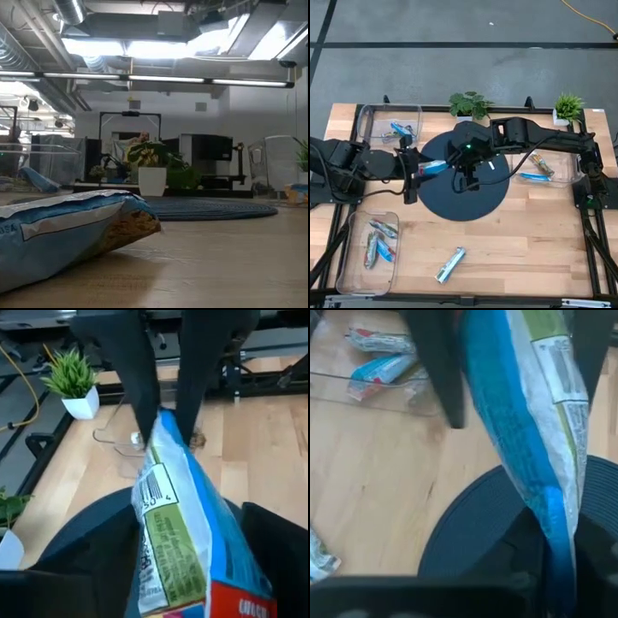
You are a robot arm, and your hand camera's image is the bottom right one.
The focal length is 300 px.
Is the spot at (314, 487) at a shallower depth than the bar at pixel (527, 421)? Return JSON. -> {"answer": false}
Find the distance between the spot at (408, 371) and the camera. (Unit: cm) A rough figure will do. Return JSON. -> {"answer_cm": 47}
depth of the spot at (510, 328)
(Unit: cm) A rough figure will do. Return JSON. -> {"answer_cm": 9}
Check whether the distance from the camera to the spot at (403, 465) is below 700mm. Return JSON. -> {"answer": true}
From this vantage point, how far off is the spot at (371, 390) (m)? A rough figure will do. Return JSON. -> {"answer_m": 0.46}
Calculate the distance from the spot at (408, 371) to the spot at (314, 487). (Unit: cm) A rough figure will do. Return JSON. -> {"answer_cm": 21}
